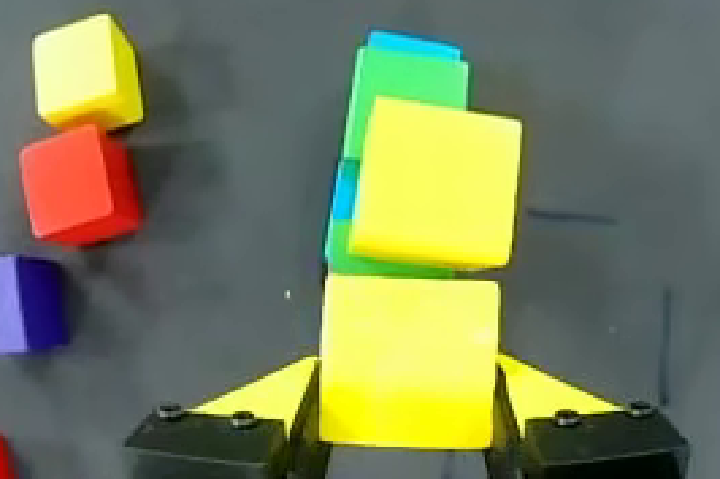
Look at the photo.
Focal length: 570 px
Where along the depth axis is the gripped yellow cube at column 410, row 355, counting from the camera, in centimetres? -> 9.7 centimetres
Is the breadth of the gripped yellow cube at column 410, row 355 smaller than 7 centimetres? -> yes
